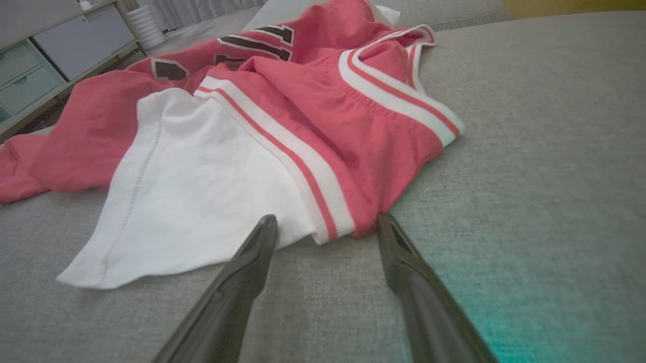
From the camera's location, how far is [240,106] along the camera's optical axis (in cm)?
15.5

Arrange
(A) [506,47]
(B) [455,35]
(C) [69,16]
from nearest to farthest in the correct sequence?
(A) [506,47], (B) [455,35], (C) [69,16]

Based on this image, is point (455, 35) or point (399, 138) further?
point (455, 35)

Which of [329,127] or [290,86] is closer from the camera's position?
[329,127]

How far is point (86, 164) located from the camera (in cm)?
15.0

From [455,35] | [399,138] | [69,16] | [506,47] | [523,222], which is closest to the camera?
[523,222]

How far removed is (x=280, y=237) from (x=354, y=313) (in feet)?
0.137

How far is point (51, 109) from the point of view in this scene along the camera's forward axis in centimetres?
168.4

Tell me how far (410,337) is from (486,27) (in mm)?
297

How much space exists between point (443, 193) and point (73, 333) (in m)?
0.168

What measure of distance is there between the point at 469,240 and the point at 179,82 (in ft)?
0.697

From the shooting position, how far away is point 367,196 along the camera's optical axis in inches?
4.12

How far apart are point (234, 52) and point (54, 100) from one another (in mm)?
2388

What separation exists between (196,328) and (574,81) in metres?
0.222

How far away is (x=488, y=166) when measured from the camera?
0.110 metres

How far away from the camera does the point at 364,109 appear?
126mm

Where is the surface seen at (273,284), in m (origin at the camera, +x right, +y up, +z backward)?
(-0.019, -0.032, -0.095)

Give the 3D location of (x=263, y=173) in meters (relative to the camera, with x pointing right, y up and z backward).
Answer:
(-0.030, 0.014, -0.125)

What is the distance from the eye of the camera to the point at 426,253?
9.1 centimetres

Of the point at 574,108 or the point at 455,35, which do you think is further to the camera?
the point at 455,35

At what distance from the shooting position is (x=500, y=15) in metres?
0.385

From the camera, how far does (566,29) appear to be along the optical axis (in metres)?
0.198

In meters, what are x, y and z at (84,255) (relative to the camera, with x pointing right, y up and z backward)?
(-0.120, -0.027, -0.121)
